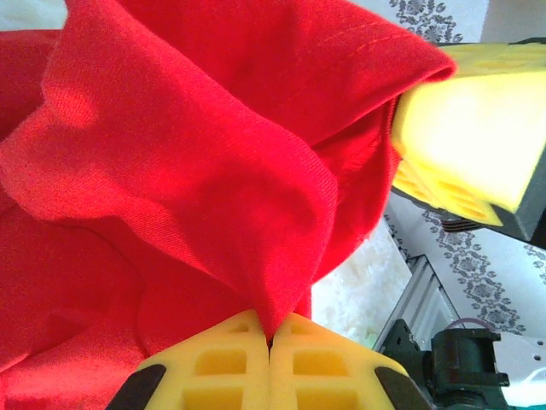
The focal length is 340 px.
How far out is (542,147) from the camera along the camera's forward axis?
0.08 metres

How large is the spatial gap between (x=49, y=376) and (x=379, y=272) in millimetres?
482

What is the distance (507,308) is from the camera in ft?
2.12

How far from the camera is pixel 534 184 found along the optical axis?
3.24 inches

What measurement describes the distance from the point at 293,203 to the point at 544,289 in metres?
0.73

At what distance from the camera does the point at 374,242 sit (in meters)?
0.59

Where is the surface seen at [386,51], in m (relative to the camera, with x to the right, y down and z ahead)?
(0.029, -0.038, 0.081)

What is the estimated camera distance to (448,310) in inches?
26.89

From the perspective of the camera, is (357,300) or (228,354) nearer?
(228,354)

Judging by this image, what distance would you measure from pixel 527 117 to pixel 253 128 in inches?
2.45

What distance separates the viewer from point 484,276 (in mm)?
651

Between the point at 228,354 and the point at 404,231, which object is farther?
the point at 404,231

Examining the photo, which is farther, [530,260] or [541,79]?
[530,260]

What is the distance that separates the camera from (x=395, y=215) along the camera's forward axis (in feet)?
2.35

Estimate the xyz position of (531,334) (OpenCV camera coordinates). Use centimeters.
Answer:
(50.5, 24.1, 63.4)

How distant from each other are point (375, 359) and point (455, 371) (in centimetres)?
38.9

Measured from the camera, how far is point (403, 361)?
0.44 metres
